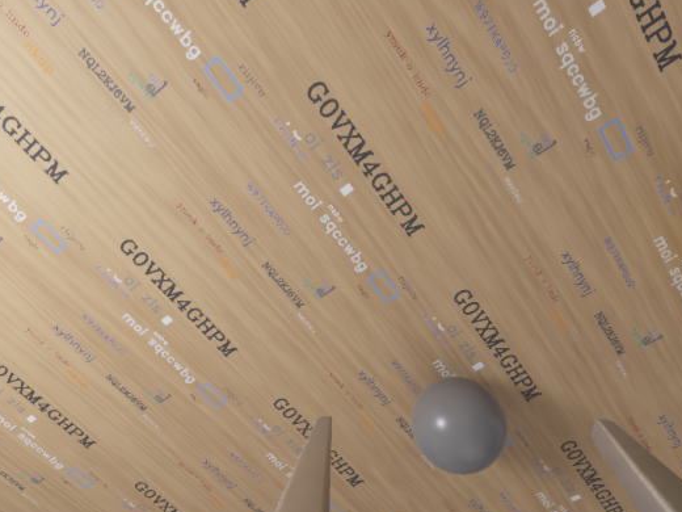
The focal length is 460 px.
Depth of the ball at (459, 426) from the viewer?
27.3 cm
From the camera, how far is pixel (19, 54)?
25.5 cm
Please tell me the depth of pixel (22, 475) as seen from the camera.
37.8 cm
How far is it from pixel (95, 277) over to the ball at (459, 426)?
25.2 cm
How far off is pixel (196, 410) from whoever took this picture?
34.4 cm
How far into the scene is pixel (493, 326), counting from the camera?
30.8 cm
